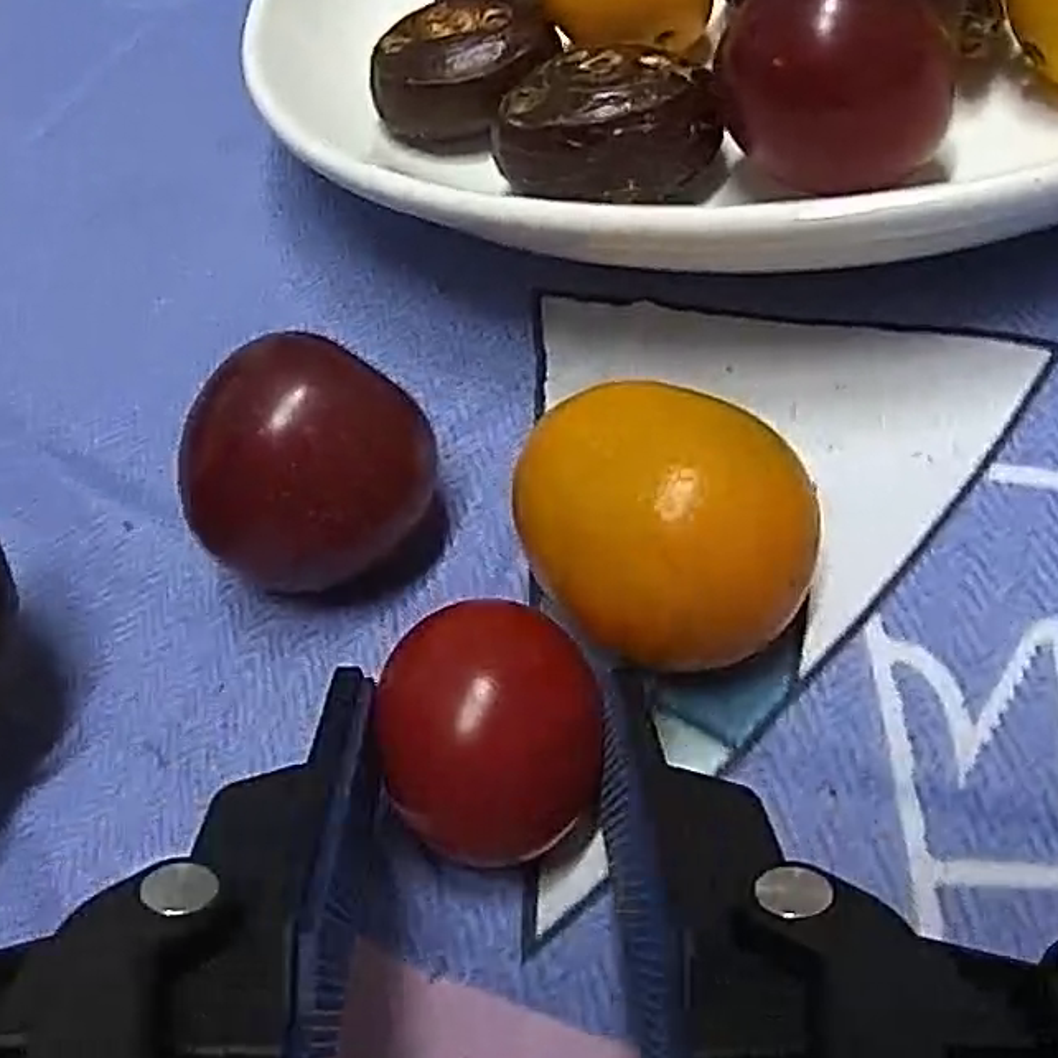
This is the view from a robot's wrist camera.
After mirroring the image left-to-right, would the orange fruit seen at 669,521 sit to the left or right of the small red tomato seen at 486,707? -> left
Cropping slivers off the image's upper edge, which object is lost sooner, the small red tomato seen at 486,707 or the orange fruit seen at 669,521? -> the orange fruit
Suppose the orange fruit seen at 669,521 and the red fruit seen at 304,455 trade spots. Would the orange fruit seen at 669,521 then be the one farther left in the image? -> yes
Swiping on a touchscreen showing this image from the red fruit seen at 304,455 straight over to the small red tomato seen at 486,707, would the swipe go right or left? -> right
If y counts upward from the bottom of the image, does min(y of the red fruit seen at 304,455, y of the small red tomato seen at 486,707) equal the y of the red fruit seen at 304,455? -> no
